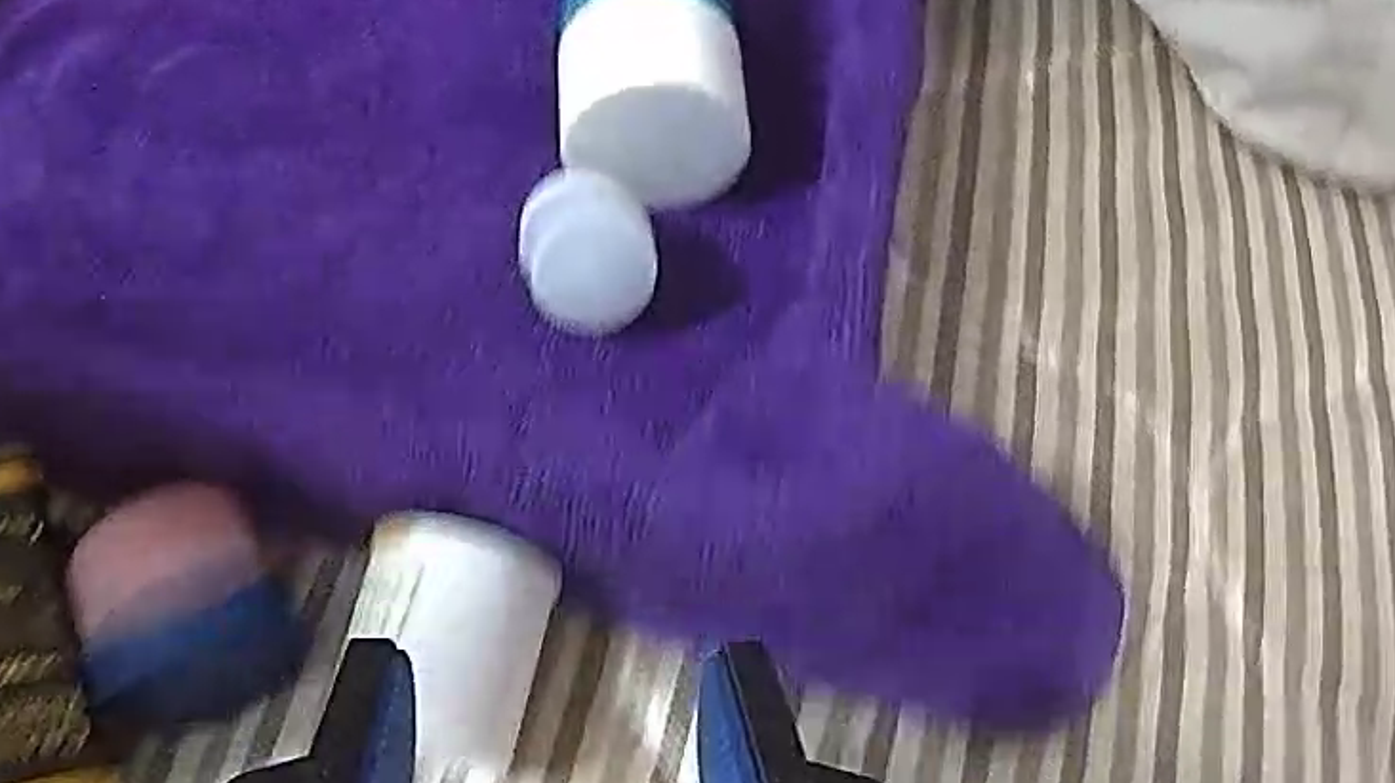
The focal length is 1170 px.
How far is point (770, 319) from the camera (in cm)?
21.1
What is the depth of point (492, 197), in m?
0.23
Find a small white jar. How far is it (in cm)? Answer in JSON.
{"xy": [652, 115], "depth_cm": 20.6}
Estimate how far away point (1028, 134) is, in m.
0.24
